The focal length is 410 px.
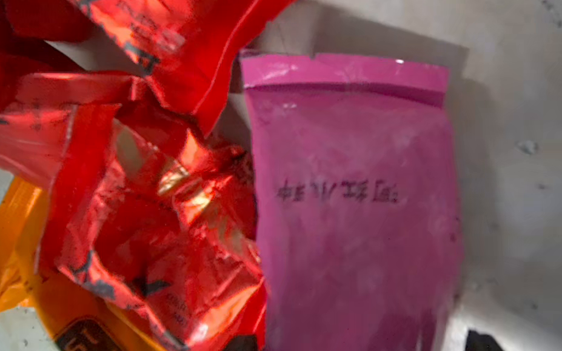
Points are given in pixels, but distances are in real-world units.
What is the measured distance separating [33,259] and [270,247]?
11.7cm

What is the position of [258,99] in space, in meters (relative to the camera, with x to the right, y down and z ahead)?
(-0.005, -0.018, 0.100)

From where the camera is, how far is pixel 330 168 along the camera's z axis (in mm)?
88

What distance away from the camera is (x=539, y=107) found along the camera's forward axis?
0.092 metres

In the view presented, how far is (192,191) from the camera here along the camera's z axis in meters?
0.123

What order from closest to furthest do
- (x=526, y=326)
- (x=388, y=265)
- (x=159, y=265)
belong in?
(x=388, y=265)
(x=526, y=326)
(x=159, y=265)

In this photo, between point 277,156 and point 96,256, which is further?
point 96,256

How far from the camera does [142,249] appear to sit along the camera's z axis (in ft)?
0.410

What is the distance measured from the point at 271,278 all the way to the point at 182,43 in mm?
55

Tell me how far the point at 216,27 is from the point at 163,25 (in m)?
0.012

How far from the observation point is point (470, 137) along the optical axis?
4.02 inches

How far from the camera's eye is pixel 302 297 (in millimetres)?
81

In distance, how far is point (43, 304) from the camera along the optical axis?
161 mm

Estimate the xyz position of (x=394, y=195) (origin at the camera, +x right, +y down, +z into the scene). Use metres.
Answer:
(0.025, 0.004, 0.086)

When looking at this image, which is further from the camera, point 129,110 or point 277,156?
point 129,110

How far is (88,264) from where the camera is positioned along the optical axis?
0.409 feet

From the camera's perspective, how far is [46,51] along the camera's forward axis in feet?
0.452

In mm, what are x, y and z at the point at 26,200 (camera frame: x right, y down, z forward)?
(-87, 7, 160)

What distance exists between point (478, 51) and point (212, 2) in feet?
0.222

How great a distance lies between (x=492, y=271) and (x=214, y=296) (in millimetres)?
76

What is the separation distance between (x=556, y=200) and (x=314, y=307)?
0.066m

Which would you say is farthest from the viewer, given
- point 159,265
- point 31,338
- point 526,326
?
point 31,338

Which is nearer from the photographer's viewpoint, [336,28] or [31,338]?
[336,28]
